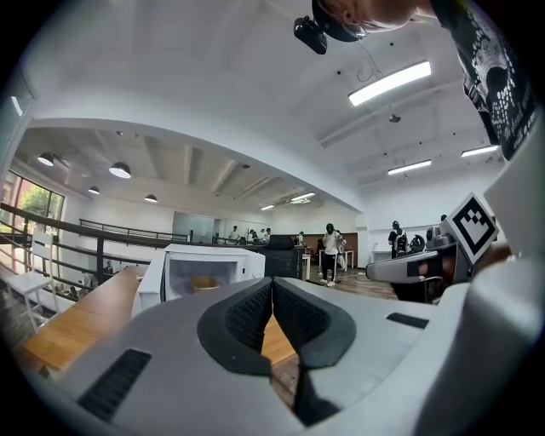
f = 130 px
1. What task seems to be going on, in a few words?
Using a microwave-like box
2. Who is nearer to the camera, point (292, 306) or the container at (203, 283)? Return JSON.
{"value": "point (292, 306)"}
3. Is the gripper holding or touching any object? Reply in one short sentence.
No, the gripper doesn't appear to be holding anything.
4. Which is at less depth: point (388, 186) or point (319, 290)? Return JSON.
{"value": "point (319, 290)"}
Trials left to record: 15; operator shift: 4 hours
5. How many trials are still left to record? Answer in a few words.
15 trials
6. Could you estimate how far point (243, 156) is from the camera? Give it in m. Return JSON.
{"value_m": 1.61}
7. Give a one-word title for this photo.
Workshop
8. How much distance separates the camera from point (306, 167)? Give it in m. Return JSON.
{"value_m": 2.37}
